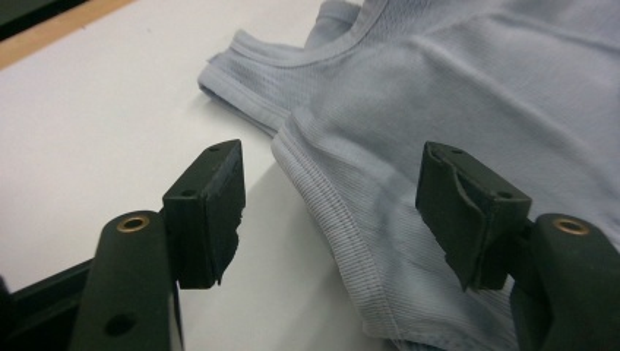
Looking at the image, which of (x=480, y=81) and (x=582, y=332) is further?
(x=480, y=81)

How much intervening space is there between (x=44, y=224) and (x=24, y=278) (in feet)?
0.10

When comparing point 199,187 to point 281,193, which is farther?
point 281,193

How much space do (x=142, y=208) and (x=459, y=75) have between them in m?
0.17

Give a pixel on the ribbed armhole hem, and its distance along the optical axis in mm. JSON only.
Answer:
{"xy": [329, 212], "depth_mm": 124}

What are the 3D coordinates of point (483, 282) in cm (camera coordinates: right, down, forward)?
(4.3, 2.7, 7.9)

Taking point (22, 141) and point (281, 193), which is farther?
point (22, 141)

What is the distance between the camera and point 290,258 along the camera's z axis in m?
0.15

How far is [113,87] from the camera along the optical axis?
0.24 metres

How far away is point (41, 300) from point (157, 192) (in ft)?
0.41

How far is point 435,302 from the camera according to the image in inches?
4.21

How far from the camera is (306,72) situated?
7.63 inches

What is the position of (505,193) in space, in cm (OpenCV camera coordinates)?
(4.8, 0.4, 7.7)

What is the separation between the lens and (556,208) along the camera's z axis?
0.12 metres

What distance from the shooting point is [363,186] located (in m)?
0.13

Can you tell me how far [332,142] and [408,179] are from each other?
37 mm

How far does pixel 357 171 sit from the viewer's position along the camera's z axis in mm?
131

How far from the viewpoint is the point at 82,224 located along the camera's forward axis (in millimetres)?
169
